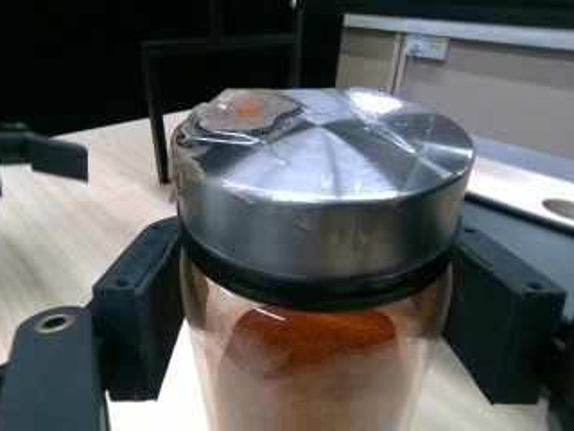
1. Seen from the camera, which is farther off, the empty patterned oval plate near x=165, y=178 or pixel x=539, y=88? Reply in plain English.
I'd need a view that shows the empty patterned oval plate, and this one doesn't.
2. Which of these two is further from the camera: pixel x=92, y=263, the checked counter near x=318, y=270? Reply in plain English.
This photo doesn't show any checked counter.
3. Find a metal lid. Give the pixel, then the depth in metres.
x=321, y=169, 0.07 meters
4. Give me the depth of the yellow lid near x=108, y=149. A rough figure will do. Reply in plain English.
I don't see a yellow lid.
